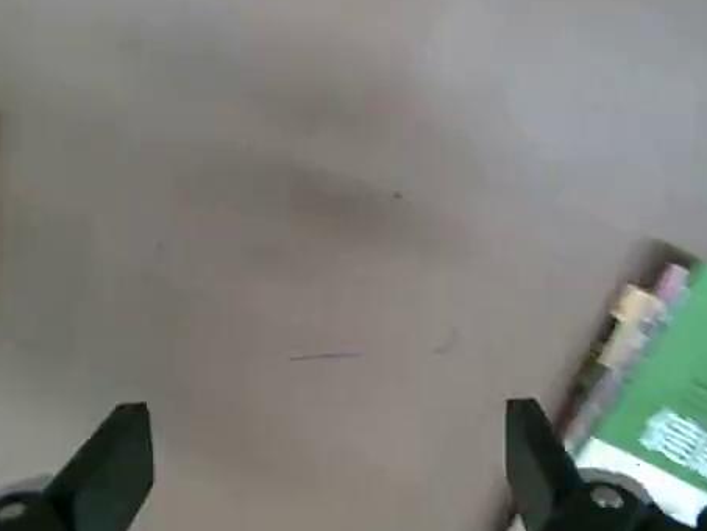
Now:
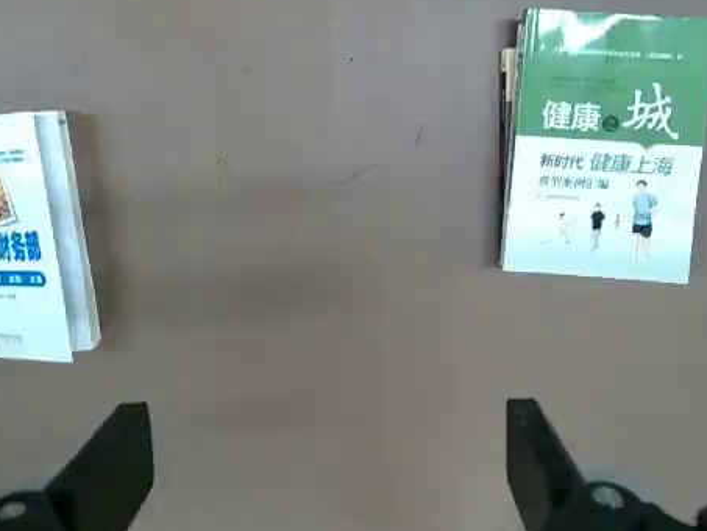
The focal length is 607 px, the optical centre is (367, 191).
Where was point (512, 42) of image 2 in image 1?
[649, 284]
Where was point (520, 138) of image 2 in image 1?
[602, 443]
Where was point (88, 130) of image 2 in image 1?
out of view
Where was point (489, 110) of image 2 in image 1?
[564, 359]
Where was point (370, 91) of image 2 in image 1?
[405, 253]
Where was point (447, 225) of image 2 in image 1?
[432, 481]
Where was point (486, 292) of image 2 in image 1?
out of view
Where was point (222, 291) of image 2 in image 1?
[90, 422]
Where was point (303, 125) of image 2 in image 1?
[288, 258]
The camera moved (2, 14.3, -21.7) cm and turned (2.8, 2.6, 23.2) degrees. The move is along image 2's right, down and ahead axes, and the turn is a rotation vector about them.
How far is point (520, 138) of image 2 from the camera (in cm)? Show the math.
Same point in image 1: (602, 443)
Lens distortion: small
Corrected for the turn = (602, 443) rotated by (-2.8, -2.6, -23.2) degrees = (661, 364)
Shift in y = 364 - 138 = 226 px
Pixels from centre = 364 - 191 = 173 px
Depth = (focal length · move down - pixels from centre · move ahead) / shift = (607 · 14.3 - 173 · (-21.7)) / 226 = (8680.1 - (-3754.1)) / 226 = 12434.2 / 226 = 55.0 cm
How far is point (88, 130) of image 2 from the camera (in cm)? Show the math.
Same point in image 1: out of view, so can't triangulate
Depth by eye ≈ 59.5 cm
